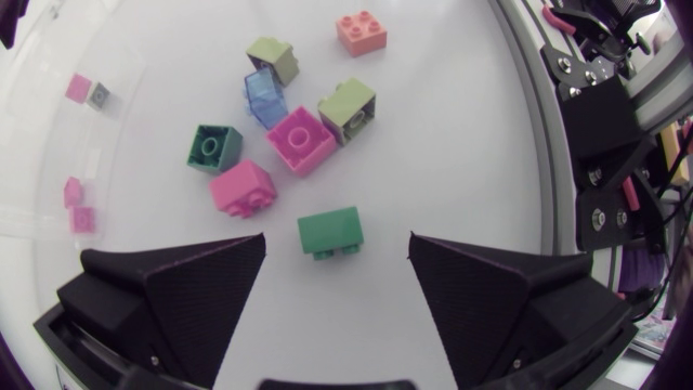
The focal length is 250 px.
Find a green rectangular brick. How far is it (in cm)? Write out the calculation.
Location: (329, 234)
Opposite edges: (300, 240), (360, 228)
Size in the image = sqrt((360 - 300)^2 + (240 - 228)^2) = 61 px
Physical size ≈ 3.1 cm
Depth = focal length * physical size / size in the image = 250 * 3.1 / 61 = 12.7 cm
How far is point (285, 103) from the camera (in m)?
0.170
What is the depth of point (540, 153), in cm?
14.2
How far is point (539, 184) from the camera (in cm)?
14.1
